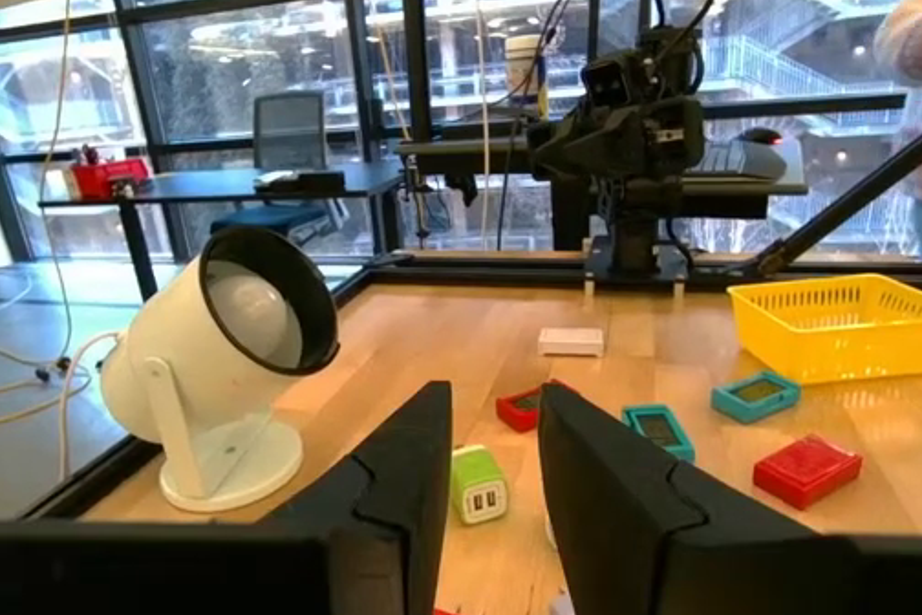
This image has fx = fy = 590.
**On which side should I place a label so it stays clear of the red charger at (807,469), left or right?**
Left.

**Which half, bottom or top, does the red charger occupy after the frame is given a three-quarter turn clockwise?**
Top.

